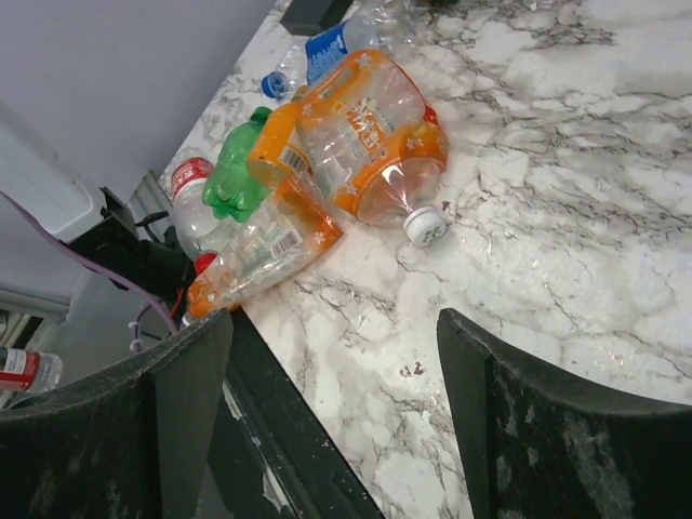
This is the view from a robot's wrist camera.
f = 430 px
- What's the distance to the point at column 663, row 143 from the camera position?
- Somewhere near 27 cm.
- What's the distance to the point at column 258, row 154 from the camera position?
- Somewhere near 44 cm.
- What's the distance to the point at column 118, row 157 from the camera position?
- Somewhere near 71 cm.
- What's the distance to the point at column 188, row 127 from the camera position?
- Somewhere near 75 cm.
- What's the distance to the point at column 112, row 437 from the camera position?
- Somewhere near 7 cm.
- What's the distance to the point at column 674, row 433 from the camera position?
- Somewhere near 4 cm.
